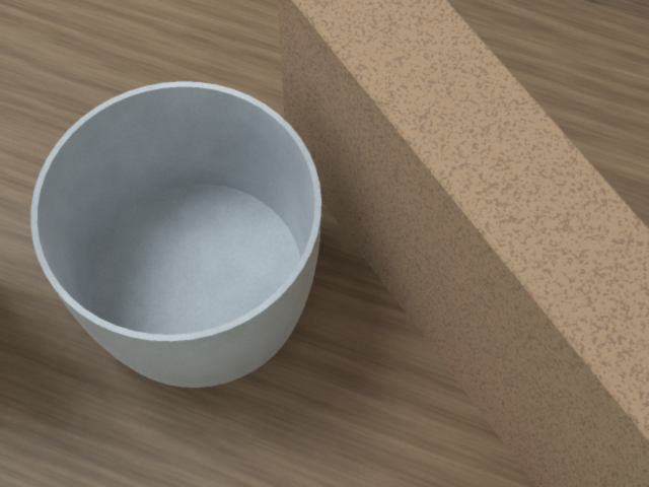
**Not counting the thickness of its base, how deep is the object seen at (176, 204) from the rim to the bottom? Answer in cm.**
6 cm

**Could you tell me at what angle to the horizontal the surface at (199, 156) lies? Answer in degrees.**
83°

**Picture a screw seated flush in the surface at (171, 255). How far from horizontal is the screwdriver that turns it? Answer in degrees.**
90°

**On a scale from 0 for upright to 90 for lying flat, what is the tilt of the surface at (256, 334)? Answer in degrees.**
2°

